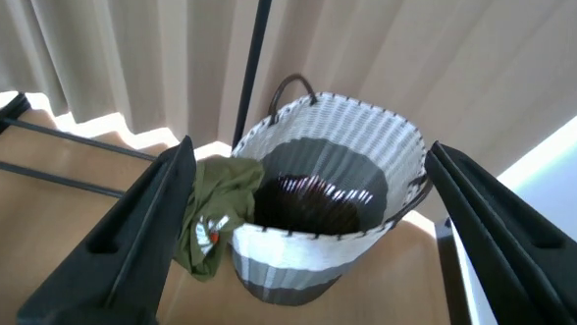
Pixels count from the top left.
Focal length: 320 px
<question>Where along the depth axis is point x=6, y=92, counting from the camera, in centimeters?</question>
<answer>104.1 centimeters</answer>
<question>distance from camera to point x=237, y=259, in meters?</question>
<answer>0.661 meters</answer>
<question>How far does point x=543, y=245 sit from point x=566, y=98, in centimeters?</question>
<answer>90.2 centimeters</answer>
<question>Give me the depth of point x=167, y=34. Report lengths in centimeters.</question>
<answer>82.8 centimeters</answer>
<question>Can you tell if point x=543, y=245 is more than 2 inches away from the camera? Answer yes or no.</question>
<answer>yes</answer>
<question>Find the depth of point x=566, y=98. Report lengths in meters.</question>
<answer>0.761 meters</answer>
